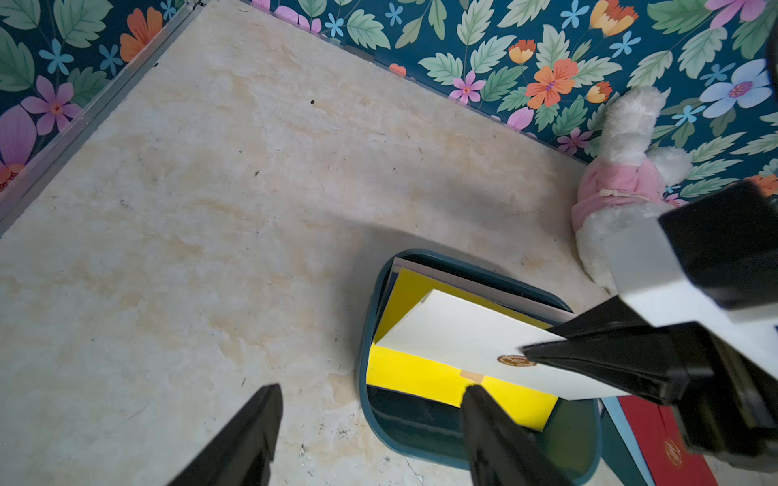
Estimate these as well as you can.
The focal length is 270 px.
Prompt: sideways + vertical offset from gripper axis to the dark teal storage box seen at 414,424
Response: Right: 3.7 centimeters; down: 17.9 centimeters.

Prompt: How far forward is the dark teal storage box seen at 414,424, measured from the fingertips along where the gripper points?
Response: 10.0 centimeters.

